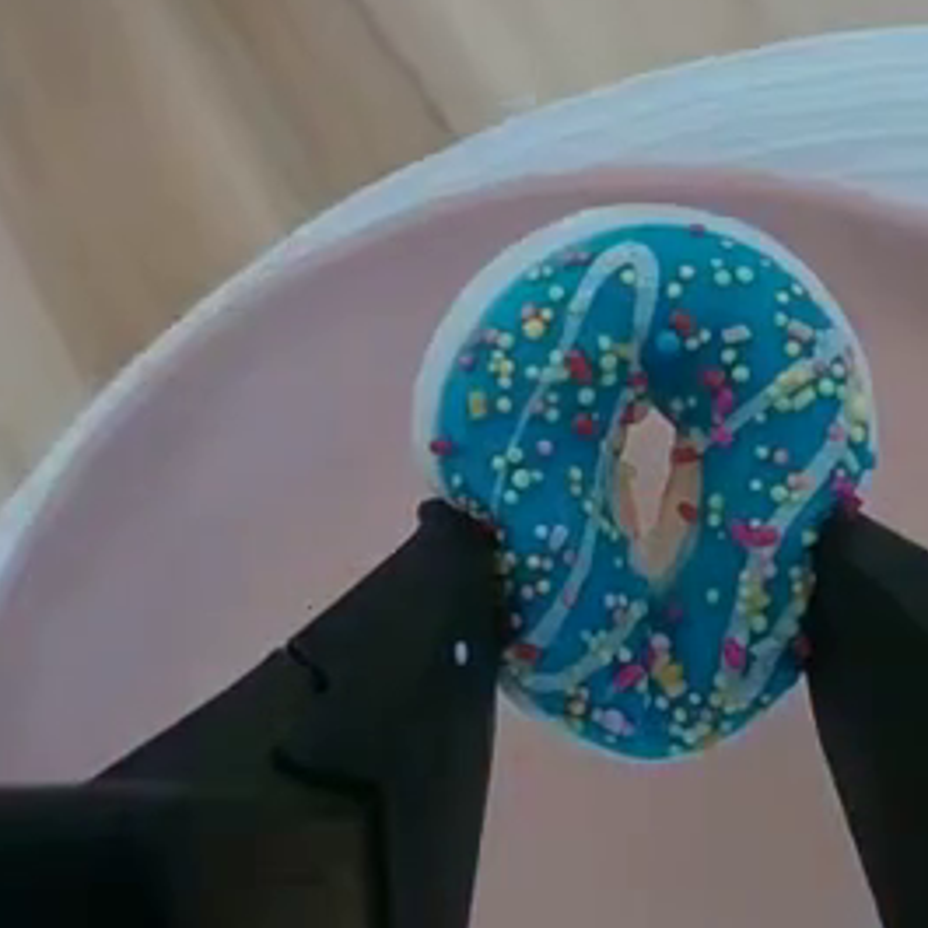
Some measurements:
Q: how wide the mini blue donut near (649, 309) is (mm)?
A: Close to 35 millimetres.
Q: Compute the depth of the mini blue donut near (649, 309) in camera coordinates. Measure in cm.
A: Roughly 10.1 centimetres.
